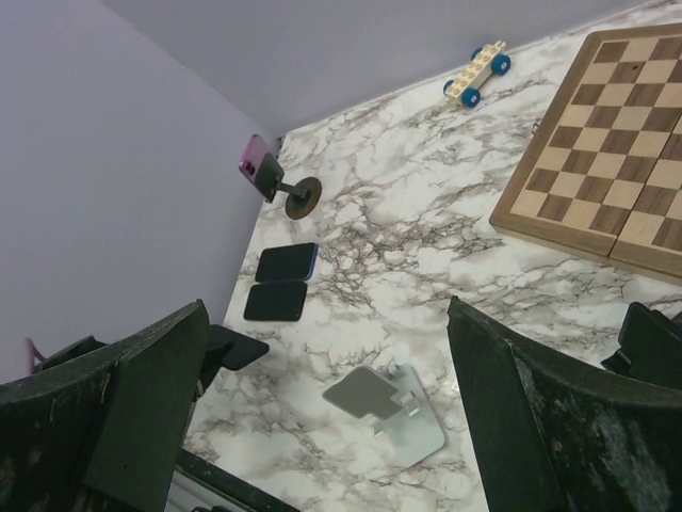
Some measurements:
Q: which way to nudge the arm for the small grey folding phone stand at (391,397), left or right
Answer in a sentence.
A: To grasp the small grey folding phone stand at (391,397), the jaws have to slide right.
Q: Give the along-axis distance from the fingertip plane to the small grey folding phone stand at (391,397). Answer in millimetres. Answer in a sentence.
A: For the fingertips to be even with the small grey folding phone stand at (391,397), the arm must advance 100 millimetres.
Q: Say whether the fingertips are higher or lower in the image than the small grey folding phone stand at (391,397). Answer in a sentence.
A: The fingertips are higher in the image.
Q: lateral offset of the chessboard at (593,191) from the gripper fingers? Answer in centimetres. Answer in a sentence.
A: The left/right gap between the gripper fingers and the chessboard at (593,191) measures 28.0 centimetres right.
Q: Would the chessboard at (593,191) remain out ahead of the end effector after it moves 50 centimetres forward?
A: No
